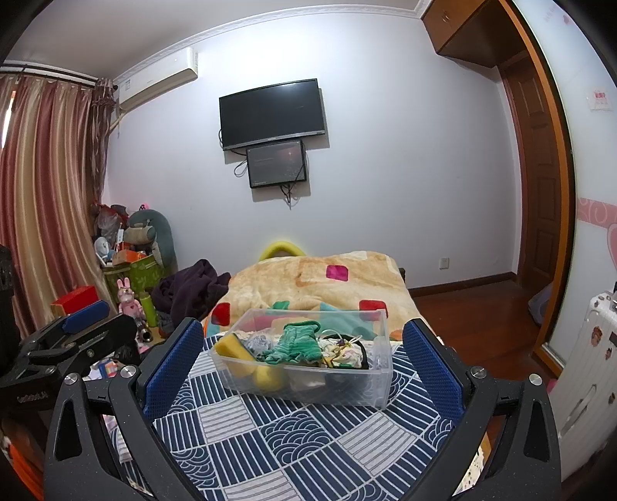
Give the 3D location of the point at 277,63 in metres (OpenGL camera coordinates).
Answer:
(-0.183, 1.459, -1.360)

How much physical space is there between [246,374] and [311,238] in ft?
4.752

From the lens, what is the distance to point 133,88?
1300mm

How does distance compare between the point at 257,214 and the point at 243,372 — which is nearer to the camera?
the point at 243,372

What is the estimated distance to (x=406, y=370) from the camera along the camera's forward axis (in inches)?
12.21

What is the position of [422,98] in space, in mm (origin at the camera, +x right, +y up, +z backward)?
(912, 1198, -1340)

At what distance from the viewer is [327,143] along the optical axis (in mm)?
1514

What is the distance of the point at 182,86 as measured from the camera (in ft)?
4.724

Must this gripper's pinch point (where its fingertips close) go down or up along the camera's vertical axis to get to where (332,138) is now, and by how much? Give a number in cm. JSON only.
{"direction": "up", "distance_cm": 85.5}

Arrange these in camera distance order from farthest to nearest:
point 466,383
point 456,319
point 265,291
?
point 456,319 → point 265,291 → point 466,383

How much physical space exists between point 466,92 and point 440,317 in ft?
6.036

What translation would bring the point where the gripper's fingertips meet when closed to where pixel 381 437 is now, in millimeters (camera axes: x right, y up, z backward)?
(96, -182, -85)

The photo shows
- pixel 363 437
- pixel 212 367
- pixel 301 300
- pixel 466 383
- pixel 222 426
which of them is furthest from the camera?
pixel 301 300

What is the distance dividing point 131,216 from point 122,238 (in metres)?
0.257

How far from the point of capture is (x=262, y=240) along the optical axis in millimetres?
1740

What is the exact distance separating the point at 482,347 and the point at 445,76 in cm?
201.8

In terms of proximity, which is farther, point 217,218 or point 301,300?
point 217,218

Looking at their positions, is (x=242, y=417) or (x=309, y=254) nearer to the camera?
(x=242, y=417)

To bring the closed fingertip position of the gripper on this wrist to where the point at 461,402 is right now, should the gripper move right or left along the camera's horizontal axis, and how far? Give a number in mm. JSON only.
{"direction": "right", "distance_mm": 56}

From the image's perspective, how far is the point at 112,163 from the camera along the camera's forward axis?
1642 mm

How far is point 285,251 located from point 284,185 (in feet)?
1.534

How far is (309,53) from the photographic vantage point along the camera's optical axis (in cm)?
131.8

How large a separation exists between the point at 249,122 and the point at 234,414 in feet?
5.452

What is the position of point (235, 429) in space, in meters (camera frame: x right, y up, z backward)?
(-0.088, -0.231, -0.248)

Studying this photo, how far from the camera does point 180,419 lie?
256 mm

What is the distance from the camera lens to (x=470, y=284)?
5.571 ft

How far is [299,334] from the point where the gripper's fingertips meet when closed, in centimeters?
19.4
